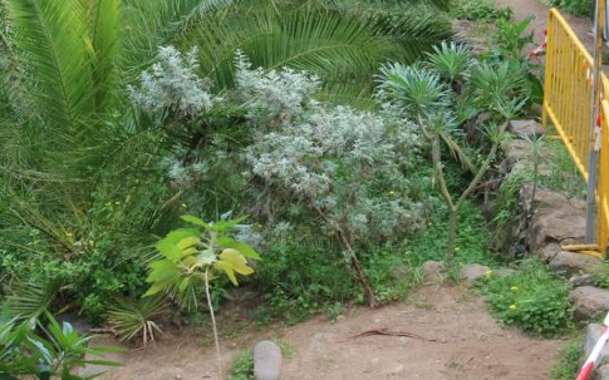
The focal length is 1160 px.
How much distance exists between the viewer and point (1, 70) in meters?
10.1

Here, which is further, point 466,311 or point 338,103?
point 338,103

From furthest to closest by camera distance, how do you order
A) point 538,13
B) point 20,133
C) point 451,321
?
point 538,13 > point 20,133 > point 451,321

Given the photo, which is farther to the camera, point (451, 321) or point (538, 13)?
point (538, 13)

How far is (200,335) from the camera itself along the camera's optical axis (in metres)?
9.38

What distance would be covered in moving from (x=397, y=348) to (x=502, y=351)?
81cm

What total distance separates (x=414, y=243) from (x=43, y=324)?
3176 millimetres

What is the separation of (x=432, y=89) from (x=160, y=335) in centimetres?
299

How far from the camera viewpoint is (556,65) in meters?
10.2

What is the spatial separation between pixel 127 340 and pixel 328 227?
6.18 ft

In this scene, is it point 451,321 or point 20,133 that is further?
point 20,133

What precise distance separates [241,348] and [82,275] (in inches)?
63.0

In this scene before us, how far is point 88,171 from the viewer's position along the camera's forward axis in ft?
32.5

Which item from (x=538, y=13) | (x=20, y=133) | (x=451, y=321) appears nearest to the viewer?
(x=451, y=321)

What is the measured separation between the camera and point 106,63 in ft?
32.2

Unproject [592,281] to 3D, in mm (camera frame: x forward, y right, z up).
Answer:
(8038, 1974, -628)

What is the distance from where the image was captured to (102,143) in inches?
386

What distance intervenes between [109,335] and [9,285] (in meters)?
1.00

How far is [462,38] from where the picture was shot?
12728 millimetres

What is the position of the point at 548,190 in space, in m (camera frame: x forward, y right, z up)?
(9.59, 2.00, 0.00)

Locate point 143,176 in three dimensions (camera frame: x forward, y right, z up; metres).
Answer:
(9.92, -1.37, 0.12)

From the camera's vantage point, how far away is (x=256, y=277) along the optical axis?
9709 millimetres

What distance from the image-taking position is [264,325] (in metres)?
9.22
